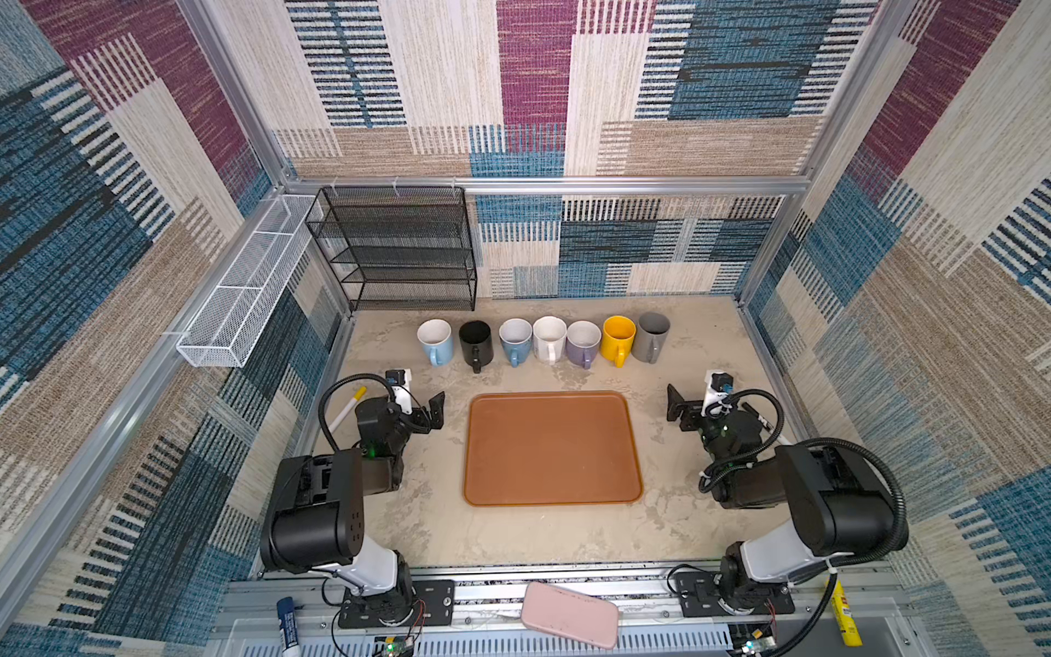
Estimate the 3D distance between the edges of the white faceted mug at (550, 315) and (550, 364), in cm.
12.9
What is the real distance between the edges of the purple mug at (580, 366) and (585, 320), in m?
0.12
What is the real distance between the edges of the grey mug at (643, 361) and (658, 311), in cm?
13.4
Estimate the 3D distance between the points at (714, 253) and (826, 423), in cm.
50.8
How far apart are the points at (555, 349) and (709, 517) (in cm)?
48.0
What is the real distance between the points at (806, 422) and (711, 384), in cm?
40.9
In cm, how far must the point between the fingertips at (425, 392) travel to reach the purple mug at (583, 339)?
42.8
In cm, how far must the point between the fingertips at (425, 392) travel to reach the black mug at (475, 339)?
18.0
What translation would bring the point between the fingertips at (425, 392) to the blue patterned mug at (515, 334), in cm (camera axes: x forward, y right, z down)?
11.5, 20.3, -13.4
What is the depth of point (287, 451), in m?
0.96
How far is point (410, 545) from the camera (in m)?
0.82
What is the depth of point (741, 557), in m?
0.66
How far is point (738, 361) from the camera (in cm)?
109.6
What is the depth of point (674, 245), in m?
1.14
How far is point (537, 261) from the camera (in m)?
1.18
